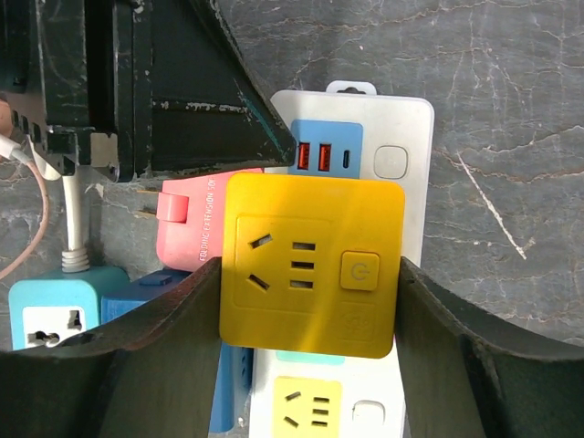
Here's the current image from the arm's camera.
I want to know how far point <460, 227> is from the camera. (Unit: mm) Format: JSON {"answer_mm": 209}
Distance of point <228, 97> from the lens? (Unit: mm) Format: JSON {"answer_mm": 150}
please estimate depth for point <130, 411>
(Unit: mm) Format: JSON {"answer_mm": 71}
From the camera, how far is point <340, 18>? (Unit: mm) Format: JSON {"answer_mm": 209}
Camera-to-point <190, 376> range? (Unit: mm) Format: JSON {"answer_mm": 102}
please estimate depth for point <203, 413>
(Unit: mm) Format: JSON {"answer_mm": 114}
distance from camera to point <38, 45>? (Unit: mm) Format: JSON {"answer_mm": 99}
What's the length of the vector from point <130, 411> to point <203, 413>? (Unit: mm) Format: JSON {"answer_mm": 49}
